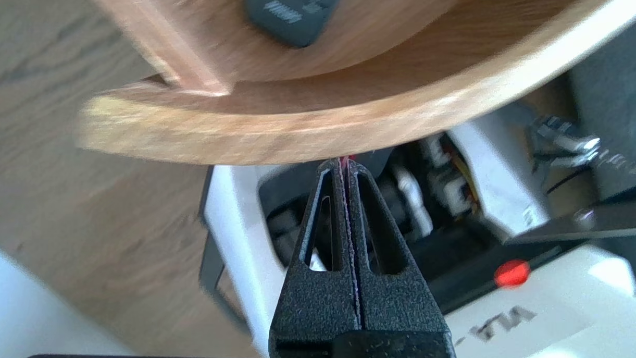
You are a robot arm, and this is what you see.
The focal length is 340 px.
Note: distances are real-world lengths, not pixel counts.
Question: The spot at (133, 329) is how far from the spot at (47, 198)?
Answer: 385 millimetres.

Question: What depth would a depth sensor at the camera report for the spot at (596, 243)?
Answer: 224 millimetres.

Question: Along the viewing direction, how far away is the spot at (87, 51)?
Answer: 614 millimetres.

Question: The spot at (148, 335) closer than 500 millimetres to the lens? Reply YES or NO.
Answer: NO.

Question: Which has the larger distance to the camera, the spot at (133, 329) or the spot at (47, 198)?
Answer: The spot at (133, 329).

